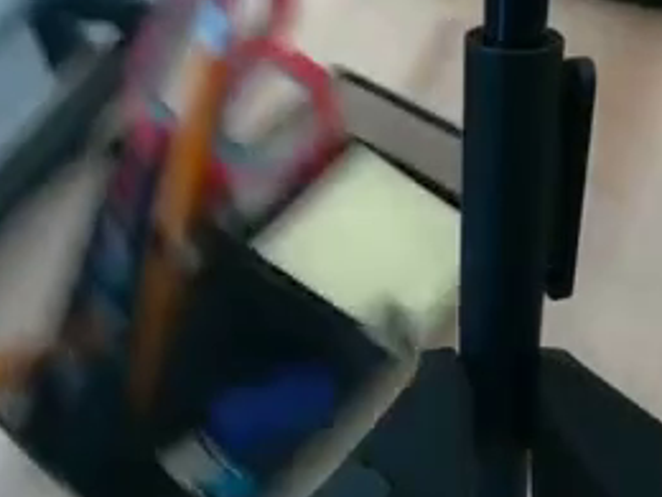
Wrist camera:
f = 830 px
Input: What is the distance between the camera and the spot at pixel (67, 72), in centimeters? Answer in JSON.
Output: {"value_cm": 46.2}
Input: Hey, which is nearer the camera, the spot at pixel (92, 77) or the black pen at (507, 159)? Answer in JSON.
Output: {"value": "black pen at (507, 159)"}
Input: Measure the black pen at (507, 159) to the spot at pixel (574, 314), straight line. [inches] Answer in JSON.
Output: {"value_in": 10.9}
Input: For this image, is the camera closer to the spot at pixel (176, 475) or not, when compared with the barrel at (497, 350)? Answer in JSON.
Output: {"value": false}
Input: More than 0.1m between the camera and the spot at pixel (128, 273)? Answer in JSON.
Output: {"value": true}
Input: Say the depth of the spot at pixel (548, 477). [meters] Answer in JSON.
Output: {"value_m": 0.087}
